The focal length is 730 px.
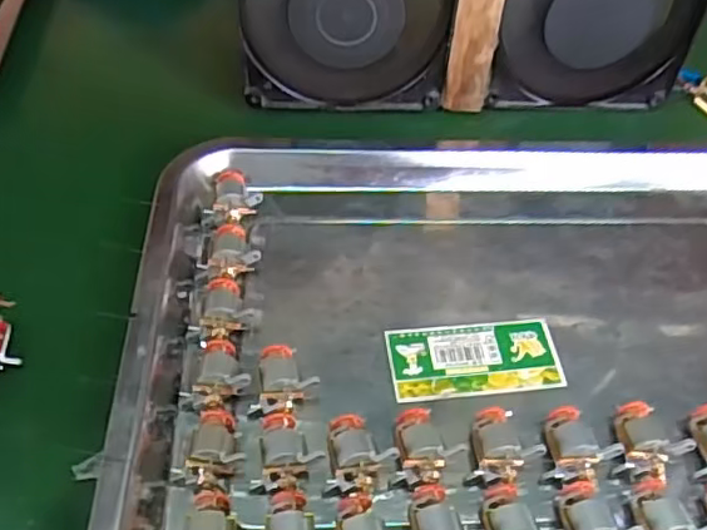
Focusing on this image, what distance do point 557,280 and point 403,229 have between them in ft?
0.28

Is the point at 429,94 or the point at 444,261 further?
the point at 429,94

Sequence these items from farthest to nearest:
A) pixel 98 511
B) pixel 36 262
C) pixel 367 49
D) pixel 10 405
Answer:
pixel 367 49, pixel 36 262, pixel 10 405, pixel 98 511

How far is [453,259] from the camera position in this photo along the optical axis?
0.38m

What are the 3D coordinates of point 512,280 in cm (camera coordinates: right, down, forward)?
(8.2, 0.8, 37.4)

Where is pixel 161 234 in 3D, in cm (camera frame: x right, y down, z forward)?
(-9.4, -1.4, 36.4)

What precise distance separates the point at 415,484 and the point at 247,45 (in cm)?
26.7

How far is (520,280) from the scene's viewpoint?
37.4 centimetres

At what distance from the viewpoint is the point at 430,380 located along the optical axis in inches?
12.98

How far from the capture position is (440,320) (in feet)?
1.17

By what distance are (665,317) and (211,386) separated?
0.726ft

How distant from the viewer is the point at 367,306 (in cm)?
35.8

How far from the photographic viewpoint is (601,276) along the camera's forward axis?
0.37m

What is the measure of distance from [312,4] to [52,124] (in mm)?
179

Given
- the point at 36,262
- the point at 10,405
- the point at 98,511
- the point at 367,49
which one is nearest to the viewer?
the point at 98,511

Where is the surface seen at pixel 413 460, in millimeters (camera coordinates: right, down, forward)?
(24, 79, 289)

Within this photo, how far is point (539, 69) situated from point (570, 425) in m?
0.24

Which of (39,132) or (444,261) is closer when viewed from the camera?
(444,261)

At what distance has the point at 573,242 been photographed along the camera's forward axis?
390 mm

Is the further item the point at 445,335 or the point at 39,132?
the point at 39,132

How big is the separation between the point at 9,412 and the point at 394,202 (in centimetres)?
21.8

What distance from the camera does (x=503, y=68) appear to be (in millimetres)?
450

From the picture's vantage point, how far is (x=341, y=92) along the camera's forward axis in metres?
0.45
